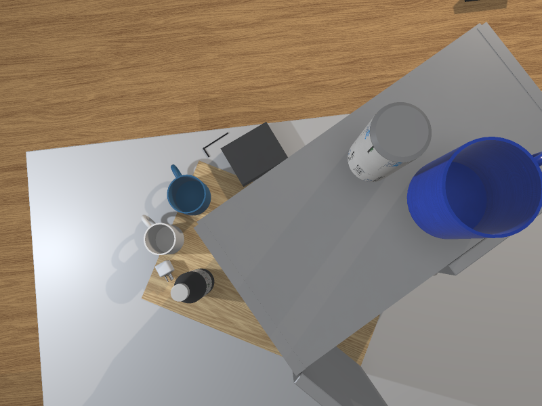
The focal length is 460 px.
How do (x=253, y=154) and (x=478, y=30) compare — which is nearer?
(x=478, y=30)

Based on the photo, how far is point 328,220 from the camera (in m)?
0.522

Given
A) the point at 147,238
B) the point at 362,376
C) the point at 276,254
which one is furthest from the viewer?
the point at 147,238

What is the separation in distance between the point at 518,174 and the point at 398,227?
0.133 meters

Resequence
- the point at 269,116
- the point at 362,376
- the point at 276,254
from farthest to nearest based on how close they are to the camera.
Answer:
the point at 269,116 > the point at 362,376 > the point at 276,254

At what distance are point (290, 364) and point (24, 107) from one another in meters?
1.948

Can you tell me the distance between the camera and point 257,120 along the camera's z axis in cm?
199.2

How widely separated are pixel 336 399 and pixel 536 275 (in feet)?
2.386

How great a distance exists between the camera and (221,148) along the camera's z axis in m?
1.023

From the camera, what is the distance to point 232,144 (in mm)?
1024

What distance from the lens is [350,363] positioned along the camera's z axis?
915 mm

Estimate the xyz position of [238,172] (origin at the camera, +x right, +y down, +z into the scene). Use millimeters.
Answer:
(-72, -68, 1018)

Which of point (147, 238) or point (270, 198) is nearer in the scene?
point (270, 198)

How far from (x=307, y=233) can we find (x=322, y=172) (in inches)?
2.78

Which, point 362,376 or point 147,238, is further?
point 147,238

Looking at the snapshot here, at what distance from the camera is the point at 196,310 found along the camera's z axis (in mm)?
1025

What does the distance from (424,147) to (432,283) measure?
2.320 ft

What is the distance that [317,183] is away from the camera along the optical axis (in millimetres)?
526

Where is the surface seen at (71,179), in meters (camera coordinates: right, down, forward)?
(-0.455, -0.053, 1.056)

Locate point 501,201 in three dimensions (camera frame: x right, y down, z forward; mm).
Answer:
(241, -2, 484)

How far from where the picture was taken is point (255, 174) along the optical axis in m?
1.017

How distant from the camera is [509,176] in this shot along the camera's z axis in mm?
462

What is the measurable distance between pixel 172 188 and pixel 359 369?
53.9cm
